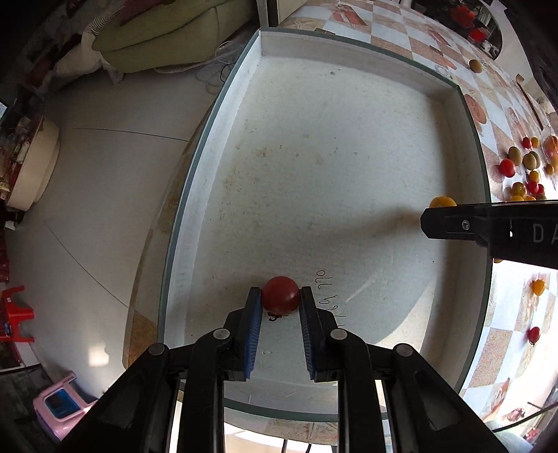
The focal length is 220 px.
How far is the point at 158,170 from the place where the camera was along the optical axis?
30.81 inches

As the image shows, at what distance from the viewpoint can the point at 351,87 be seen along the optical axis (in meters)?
0.152

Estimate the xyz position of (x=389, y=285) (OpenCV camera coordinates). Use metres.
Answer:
(0.072, 0.031, 0.128)

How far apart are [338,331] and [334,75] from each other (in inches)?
8.06

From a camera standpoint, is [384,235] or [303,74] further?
[303,74]

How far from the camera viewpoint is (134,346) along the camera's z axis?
0.130 meters

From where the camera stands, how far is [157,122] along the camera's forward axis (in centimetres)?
82.1

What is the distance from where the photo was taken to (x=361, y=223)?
134 millimetres

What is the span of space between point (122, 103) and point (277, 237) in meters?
1.499

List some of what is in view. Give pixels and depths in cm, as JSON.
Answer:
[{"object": "yellow tomato", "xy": [442, 201], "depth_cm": 11.1}, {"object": "red tomato", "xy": [281, 294], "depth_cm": 10.9}, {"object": "big white tray", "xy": [331, 167], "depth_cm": 13.9}]

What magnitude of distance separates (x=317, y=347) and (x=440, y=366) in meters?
0.142

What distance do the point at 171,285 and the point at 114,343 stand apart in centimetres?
105.0

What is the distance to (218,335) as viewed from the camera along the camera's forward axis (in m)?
0.074

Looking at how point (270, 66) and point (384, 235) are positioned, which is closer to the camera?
point (384, 235)

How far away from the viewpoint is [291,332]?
126 mm

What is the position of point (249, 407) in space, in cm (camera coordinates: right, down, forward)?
(-1.8, 9.6, 9.4)

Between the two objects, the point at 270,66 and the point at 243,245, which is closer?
the point at 243,245

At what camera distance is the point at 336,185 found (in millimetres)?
137
